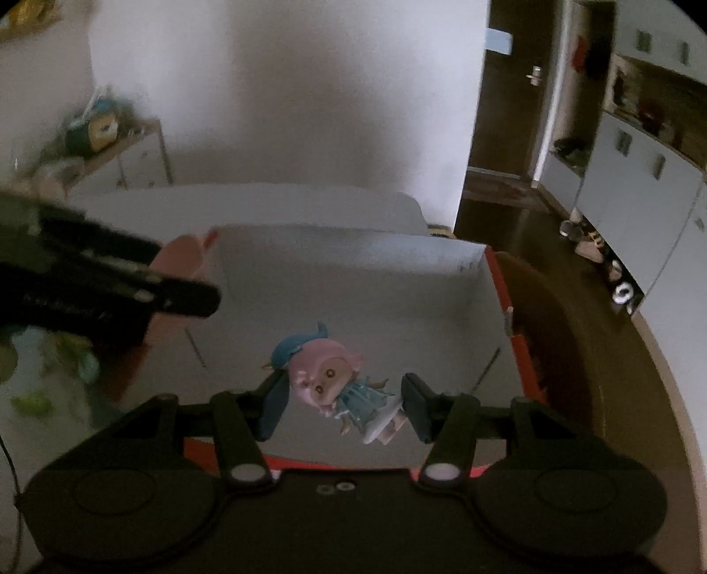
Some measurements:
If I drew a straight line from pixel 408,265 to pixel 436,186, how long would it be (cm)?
107.6

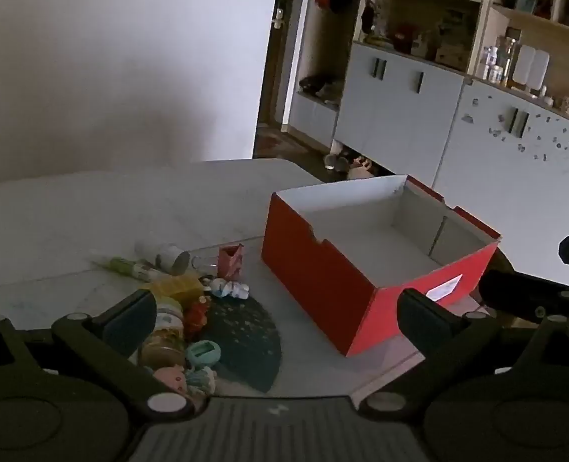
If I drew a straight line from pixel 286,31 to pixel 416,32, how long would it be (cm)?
118.8

